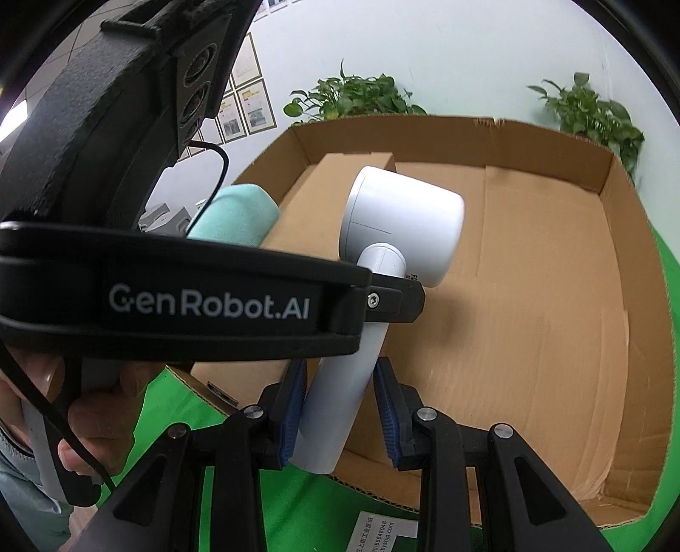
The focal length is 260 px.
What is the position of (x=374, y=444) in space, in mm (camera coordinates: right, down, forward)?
(25, 104, 164)

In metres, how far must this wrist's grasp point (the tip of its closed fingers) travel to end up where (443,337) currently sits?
0.10

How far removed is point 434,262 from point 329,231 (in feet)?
0.33

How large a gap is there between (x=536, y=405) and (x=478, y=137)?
10.60 inches

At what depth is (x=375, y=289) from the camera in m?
0.10

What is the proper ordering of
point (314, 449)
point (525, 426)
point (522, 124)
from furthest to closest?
point (522, 124)
point (525, 426)
point (314, 449)

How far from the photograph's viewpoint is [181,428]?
0.234ft

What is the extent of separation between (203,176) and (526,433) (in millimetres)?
2332

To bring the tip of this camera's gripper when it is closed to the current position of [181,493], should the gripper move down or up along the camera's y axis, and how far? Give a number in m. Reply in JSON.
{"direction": "down", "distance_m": 0.018}

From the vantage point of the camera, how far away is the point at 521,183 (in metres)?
0.23

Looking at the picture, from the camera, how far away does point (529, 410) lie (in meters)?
0.15

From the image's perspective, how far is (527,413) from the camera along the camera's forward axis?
146 mm

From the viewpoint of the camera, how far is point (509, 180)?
0.23m

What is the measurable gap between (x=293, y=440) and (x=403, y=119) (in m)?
0.31

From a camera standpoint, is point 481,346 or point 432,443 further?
point 481,346

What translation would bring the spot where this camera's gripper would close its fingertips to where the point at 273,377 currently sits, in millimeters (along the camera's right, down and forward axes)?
(-43, 14, 30)

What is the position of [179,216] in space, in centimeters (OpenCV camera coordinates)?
(-129.1, -65.7, 177.0)

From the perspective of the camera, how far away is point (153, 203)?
254.8 cm

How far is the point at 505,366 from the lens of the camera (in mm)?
170

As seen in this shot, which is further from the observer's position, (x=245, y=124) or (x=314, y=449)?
(x=245, y=124)

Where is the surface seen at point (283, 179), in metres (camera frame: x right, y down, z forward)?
(-0.076, -0.160, 0.327)

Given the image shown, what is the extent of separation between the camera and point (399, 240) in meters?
0.12

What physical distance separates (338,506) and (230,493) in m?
0.14

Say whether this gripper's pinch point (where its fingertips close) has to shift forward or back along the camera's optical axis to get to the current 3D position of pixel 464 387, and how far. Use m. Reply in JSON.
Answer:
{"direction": "forward", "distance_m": 0.045}

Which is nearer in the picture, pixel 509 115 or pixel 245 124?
pixel 509 115

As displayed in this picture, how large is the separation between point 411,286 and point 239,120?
5.658 feet

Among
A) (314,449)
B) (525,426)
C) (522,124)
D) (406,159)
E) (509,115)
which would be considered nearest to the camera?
(314,449)
